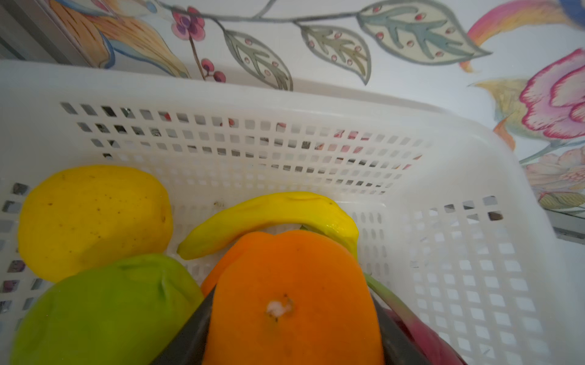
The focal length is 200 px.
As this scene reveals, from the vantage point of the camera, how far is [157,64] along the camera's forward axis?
179 mm

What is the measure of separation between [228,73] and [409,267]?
0.235 meters

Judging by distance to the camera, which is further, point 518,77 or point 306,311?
point 518,77

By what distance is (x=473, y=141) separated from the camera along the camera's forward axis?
14.9cm

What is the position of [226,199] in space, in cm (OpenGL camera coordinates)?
(-6.1, -2.0, -19.6)

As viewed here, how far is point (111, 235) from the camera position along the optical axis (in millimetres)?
115

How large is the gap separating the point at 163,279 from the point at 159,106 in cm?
9.2

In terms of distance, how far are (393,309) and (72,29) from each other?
11.96 inches

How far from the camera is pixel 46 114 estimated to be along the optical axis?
122mm

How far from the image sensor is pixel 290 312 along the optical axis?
61 millimetres

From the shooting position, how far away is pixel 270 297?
0.210ft

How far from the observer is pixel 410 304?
0.187 metres

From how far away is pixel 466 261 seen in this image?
0.526 ft

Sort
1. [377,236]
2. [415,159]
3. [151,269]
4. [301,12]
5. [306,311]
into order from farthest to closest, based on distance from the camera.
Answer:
[377,236] > [415,159] > [301,12] > [151,269] > [306,311]

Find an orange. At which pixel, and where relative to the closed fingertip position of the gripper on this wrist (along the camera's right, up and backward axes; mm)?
(291,297), offset (1, 16, 32)

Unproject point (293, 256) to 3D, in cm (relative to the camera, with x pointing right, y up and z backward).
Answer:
(0.1, -2.6, -7.2)

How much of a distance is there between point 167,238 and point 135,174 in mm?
47

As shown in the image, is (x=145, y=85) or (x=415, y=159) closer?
(x=145, y=85)
